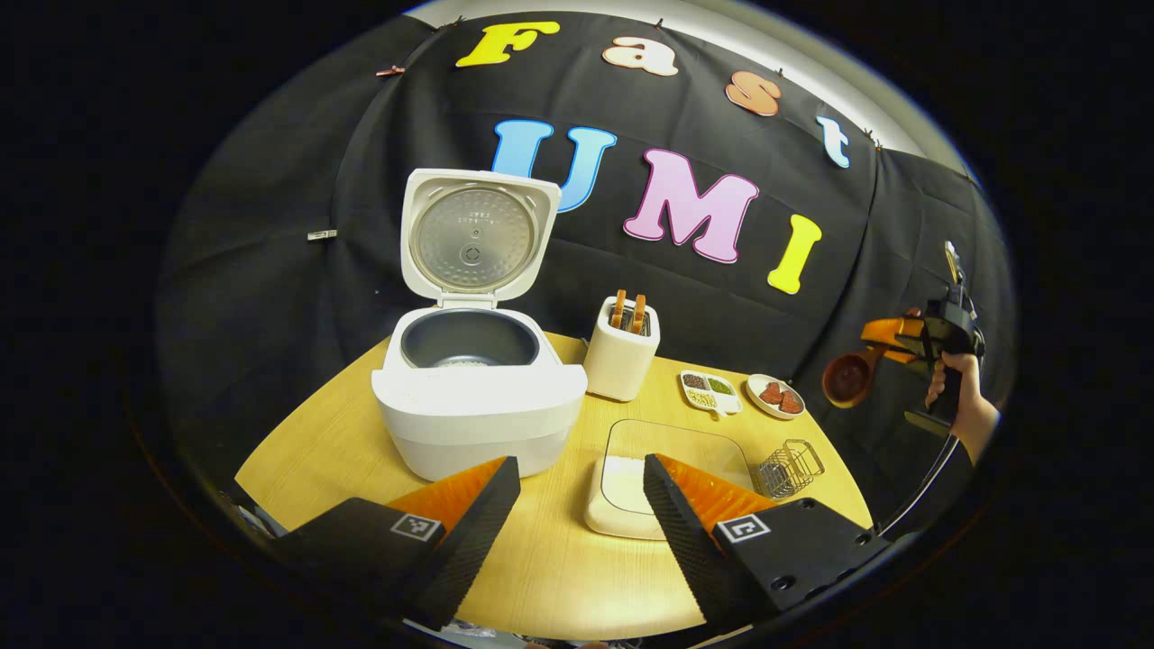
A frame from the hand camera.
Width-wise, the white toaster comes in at 126 millimetres.
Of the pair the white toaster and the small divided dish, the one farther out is the small divided dish.
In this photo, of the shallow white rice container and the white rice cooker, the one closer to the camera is the white rice cooker.
